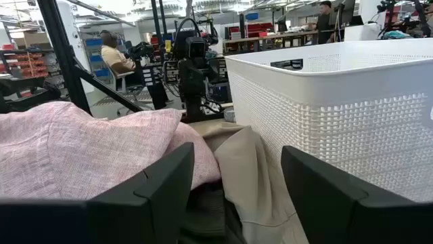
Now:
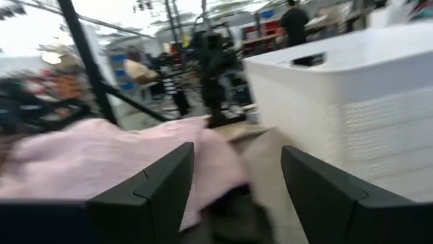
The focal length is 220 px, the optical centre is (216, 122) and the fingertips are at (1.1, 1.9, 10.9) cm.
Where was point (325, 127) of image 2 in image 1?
[298, 129]
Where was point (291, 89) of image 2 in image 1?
[269, 88]
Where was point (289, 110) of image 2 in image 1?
[266, 110]
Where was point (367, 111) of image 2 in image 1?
[337, 116]
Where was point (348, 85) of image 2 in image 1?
[323, 89]
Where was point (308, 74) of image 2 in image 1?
[287, 75]
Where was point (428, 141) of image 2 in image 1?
[386, 148]
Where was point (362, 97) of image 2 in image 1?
[335, 102]
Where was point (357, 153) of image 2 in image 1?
[325, 155]
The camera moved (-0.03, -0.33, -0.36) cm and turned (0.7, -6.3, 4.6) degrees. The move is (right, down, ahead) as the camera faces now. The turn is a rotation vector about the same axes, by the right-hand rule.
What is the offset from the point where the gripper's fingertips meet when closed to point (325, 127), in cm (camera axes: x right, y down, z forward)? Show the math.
Match in image 1: (298, 129)
Lens distortion: small
Corrected for the turn = (298, 129) rotated by (-0.7, 6.3, -4.6) degrees = (327, 124)
Disparity in y = 124 - 127 = -3 px, too small to triangulate
Estimated depth ≈ 17.7 cm
Right of the camera = (x - centre x) * depth / focal length = (325 - 216) * 17.7 / 220 = 8.8 cm
Down from the camera = (y - centre y) * depth / focal length = (127 - 122) * 17.7 / 220 = 0.4 cm
From the fingertips = (right, down, depth) - fingertips = (8.8, 0.4, 17.7) - (1.1, 1.9, 10.9) = (7.7, -1.5, 6.8) cm
Is that point where the fingertips would close? no
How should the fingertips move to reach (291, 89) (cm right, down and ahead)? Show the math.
Match in image 1: (269, 88)
Lens distortion: small
Corrected for the turn = (269, 88) rotated by (-0.7, 6.3, -4.6) degrees = (292, 84)
Disparity in y = 84 - 89 = -5 px, too small to triangulate
Estimated depth ≈ 21.5 cm
Right of the camera = (x - centre x) * depth / focal length = (291 - 216) * 21.5 / 220 = 7.3 cm
Down from the camera = (y - centre y) * depth / focal length = (89 - 122) * 21.5 / 220 = -3.2 cm
From the fingertips = (right, down, depth) - fingertips = (7.3, -3.2, 21.5) - (1.1, 1.9, 10.9) = (6.2, -5.1, 10.6) cm
Is that point where the fingertips would close? no
